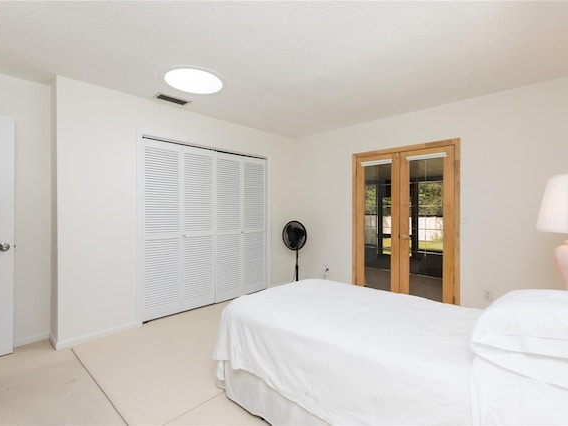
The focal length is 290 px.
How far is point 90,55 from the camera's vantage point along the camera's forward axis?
230cm

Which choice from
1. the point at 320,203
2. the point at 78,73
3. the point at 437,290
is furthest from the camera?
the point at 320,203

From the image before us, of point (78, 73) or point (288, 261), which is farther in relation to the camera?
point (288, 261)

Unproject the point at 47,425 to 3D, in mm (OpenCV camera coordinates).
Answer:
(-1346, 1213, 1730)

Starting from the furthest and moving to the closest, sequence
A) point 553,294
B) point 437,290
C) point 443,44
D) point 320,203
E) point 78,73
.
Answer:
point 320,203 → point 437,290 → point 78,73 → point 443,44 → point 553,294

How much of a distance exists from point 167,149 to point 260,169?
4.62ft

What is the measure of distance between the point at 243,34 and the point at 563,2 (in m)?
1.91

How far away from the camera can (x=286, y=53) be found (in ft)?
7.19

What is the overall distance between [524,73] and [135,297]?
4.26 meters

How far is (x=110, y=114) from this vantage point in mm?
2951

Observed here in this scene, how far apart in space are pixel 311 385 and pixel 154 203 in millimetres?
2648

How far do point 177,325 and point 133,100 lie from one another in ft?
7.87

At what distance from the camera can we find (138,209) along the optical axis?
314 cm

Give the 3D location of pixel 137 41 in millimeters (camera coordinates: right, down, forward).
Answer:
(-1018, -1197, 2086)

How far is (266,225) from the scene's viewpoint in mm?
4470

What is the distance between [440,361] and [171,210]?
308 centimetres

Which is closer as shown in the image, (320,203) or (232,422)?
(232,422)

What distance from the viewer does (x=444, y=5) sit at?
1.65 m

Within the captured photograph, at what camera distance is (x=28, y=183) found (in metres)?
2.79

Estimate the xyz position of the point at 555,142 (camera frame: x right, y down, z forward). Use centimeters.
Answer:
(250, -65, 257)

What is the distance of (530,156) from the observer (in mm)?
2695

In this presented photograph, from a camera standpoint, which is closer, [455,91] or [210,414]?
[210,414]

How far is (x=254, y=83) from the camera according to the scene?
2728mm
